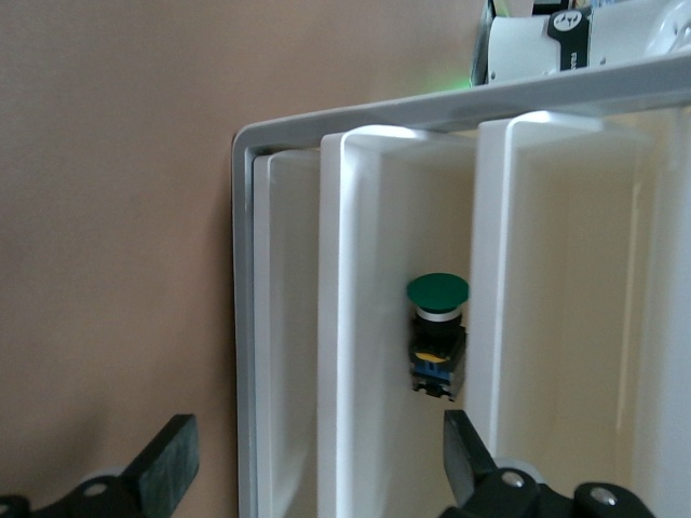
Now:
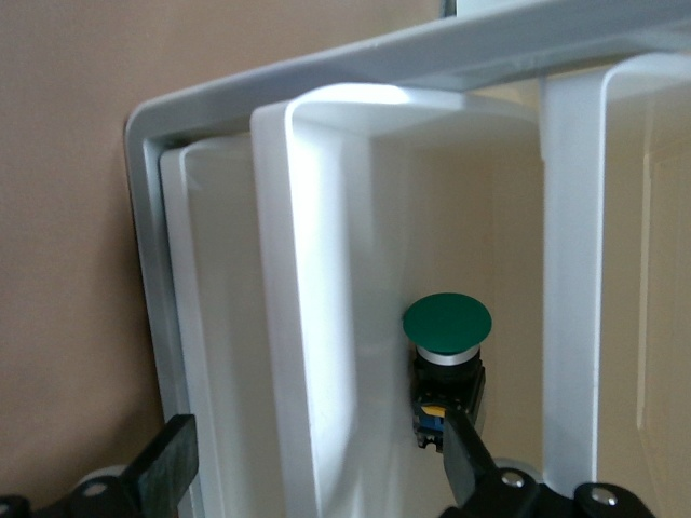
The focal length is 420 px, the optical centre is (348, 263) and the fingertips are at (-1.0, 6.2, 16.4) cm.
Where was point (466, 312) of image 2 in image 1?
[451, 284]
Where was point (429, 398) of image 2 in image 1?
[422, 348]
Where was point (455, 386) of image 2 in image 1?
[441, 339]
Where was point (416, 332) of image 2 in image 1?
[415, 297]
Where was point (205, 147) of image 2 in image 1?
[285, 156]
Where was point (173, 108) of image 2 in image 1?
[268, 130]
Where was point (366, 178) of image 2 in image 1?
[388, 185]
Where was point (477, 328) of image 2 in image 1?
[459, 294]
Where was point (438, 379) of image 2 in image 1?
[430, 333]
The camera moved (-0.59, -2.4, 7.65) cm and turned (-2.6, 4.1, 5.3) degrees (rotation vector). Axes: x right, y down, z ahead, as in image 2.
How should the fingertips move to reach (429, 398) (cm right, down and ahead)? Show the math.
Match in image 1: (422, 348)
Lens distortion: small
Without the rotation = (422, 348) rotated by (2.6, -4.1, -5.3) degrees = (397, 322)
Disparity in y = 322 - 398 = -76 px
Pixels from centre = 322 - 263 = 59 px
Depth = (focal length * move down - pixels from centre * move ahead) / disparity = (420 * (-2.4) - 59 * 7.65) / (-76) = (-1008 - 451.35) / (-76) = -1459.35 / (-76) = 19.2 cm
Right of the camera = (x - centre x) * depth / focal length = (429 - 348) * 19.2 / 420 = 3.7 cm
Down from the camera = (y - centre y) * depth / focal length = (398 - 263) * 19.2 / 420 = 6.2 cm
Offset = (right, down, depth) - fingertips = (3.7, 6.2, 19.2) - (-1.0, 6.2, 16.4) = (4.7, 0.0, 2.8) cm
Would the fingertips close on that exact spot? no
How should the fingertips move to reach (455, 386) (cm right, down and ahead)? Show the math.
Match in image 1: (441, 339)
Lens distortion: small
Without the rotation = (441, 339) rotated by (2.6, -4.1, -5.3) degrees = (415, 311)
Disparity in y = 311 - 386 = -75 px
Pixels from centre = 311 - 263 = 48 px
Depth = (focal length * move down - pixels from centre * move ahead) / disparity = (420 * (-2.4) - 48 * 7.65) / (-75) = (-1008 - 367.2) / (-75) = -1375.2 / (-75) = 18.3 cm
Right of the camera = (x - centre x) * depth / focal length = (455 - 348) * 18.3 / 420 = 4.7 cm
Down from the camera = (y - centre y) * depth / focal length = (386 - 263) * 18.3 / 420 = 5.4 cm
Offset = (right, down, depth) - fingertips = (4.7, 5.4, 18.3) - (-1.0, 6.2, 16.4) = (5.7, -0.8, 1.9) cm
Would the fingertips close on that exact spot? no
